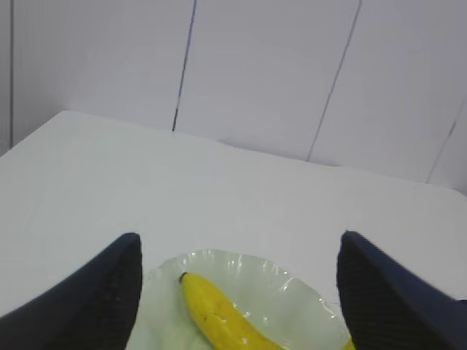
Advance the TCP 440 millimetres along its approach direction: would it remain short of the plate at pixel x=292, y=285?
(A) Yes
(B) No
B
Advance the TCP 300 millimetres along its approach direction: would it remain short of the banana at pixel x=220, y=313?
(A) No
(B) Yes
A
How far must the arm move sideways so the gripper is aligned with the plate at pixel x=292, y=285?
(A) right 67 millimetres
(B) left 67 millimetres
A
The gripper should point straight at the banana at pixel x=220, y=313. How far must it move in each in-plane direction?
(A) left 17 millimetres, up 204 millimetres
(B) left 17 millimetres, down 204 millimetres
B
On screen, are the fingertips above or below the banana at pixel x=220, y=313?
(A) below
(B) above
B
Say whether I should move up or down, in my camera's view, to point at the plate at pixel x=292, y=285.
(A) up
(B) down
B
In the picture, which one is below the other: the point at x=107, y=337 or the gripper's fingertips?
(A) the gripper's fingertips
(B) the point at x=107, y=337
B
